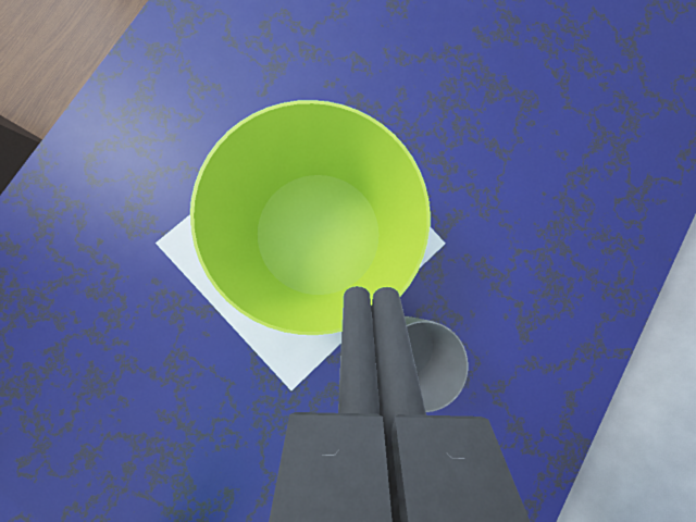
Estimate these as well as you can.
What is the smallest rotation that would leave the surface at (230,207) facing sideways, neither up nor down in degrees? 14
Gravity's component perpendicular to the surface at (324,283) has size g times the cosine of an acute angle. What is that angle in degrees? 0
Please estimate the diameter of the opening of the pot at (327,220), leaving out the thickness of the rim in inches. 7.9
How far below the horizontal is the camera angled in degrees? 85
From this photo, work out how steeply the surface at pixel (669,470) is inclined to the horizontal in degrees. 90
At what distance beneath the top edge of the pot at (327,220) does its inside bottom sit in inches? 4.0
